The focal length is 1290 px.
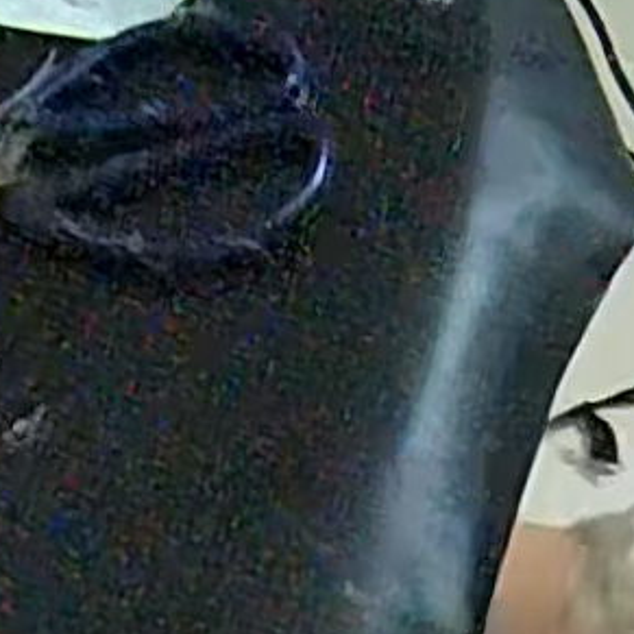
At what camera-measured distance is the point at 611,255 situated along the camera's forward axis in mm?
384

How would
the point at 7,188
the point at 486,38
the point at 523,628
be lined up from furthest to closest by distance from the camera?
the point at 523,628 > the point at 486,38 > the point at 7,188

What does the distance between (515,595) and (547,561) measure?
2.6 cm

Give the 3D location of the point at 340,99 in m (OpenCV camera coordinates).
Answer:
(0.007, -0.065, 0.383)

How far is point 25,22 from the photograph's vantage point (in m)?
0.40

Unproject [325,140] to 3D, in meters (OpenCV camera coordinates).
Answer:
(0.003, -0.052, 0.377)

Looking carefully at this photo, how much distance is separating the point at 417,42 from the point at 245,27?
2.10 inches

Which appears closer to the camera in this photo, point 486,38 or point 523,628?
point 486,38

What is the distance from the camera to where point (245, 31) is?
0.40m

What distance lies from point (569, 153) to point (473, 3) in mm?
59

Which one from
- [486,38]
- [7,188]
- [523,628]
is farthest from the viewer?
[523,628]

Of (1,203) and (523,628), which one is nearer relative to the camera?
(1,203)

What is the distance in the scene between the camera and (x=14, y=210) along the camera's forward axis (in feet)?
1.20

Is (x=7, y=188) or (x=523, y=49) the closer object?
(x=7, y=188)

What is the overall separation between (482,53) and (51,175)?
13.6 centimetres

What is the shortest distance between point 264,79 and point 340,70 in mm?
23

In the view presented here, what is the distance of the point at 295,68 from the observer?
0.39 meters

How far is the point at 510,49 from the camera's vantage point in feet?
1.31

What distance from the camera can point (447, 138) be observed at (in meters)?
0.38

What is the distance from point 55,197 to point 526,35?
0.15 metres

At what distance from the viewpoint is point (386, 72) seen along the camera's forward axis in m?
0.39

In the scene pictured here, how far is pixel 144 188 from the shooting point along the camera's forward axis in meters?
0.37

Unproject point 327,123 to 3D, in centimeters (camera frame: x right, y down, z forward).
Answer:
(0.3, -5.7, 37.9)
